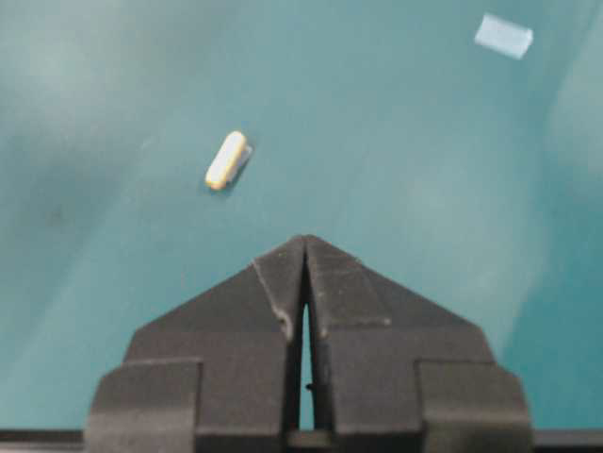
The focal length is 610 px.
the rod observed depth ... 229 mm
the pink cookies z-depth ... no pink cookies visible
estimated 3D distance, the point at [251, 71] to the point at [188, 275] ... 91 mm
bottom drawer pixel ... not in the image
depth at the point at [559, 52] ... 291 mm
